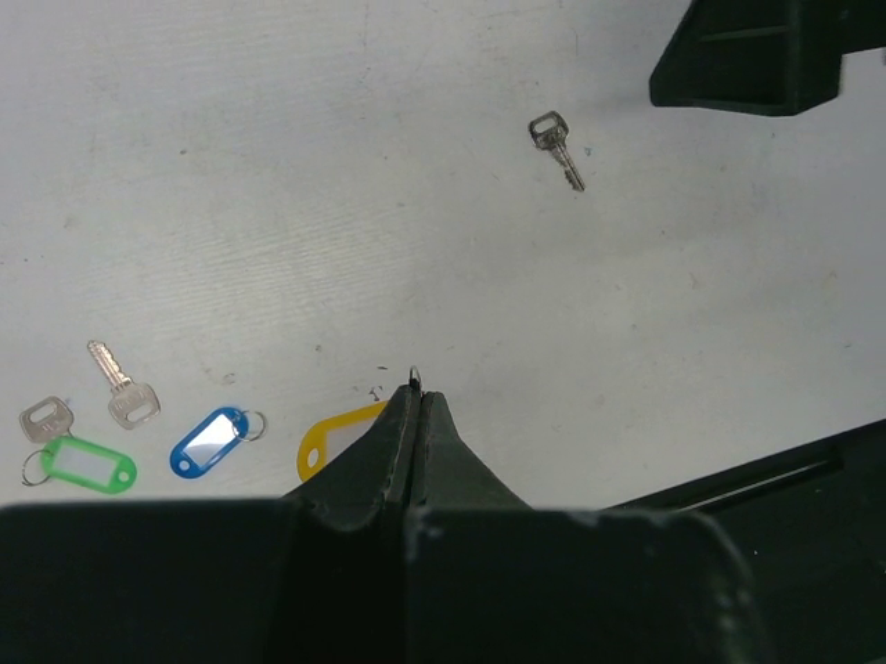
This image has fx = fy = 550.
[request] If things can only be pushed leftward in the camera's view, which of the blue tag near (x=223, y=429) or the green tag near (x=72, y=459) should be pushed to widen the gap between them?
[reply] the green tag
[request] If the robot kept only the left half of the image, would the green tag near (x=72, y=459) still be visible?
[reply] yes
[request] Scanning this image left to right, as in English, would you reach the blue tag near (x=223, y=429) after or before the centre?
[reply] before
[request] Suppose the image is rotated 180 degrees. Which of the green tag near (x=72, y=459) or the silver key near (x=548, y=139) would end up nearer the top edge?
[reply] the green tag
